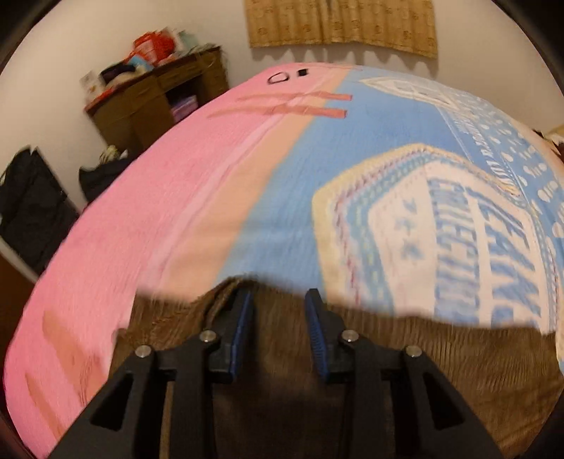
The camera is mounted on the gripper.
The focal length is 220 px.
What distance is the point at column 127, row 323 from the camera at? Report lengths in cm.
12.0
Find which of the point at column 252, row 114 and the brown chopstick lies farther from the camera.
no brown chopstick visible
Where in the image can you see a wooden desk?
column 151, row 102
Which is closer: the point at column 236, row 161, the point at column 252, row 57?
point at column 236, row 161
